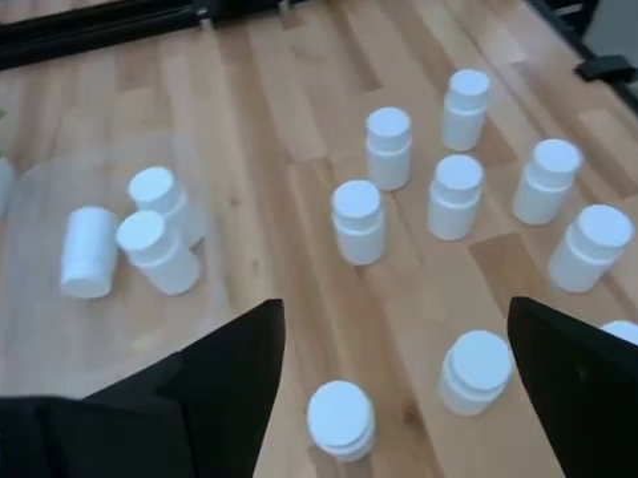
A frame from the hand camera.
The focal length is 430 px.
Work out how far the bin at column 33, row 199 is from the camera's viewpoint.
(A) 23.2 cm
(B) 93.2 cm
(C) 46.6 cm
C
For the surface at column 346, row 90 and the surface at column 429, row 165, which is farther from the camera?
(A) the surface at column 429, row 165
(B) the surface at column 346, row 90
B
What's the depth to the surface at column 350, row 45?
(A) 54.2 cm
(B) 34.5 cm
A
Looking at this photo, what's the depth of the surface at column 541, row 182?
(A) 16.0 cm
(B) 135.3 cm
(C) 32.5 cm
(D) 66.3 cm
C
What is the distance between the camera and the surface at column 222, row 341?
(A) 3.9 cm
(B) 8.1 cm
B
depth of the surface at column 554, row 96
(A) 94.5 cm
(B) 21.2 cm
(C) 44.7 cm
C
